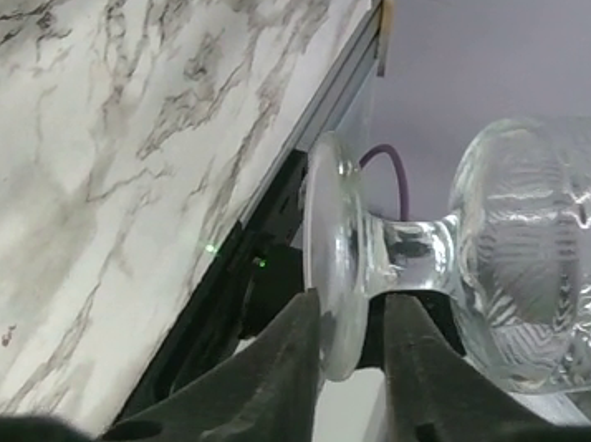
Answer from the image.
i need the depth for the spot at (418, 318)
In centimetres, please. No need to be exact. 12
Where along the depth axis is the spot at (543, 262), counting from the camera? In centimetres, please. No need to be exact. 14
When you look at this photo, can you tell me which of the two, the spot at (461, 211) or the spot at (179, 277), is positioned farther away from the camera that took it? spot at (179, 277)
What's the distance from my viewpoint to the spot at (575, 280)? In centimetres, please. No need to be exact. 14
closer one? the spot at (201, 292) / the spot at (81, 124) spot at (81, 124)
